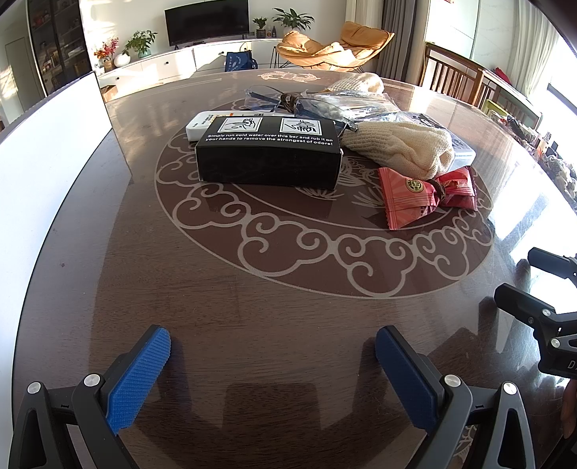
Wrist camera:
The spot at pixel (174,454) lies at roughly 0.068 meters from the camera.
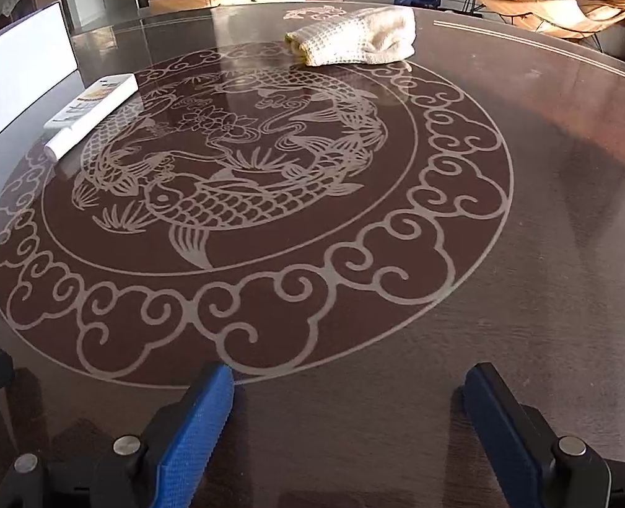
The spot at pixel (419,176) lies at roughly 0.185 meters from the camera.
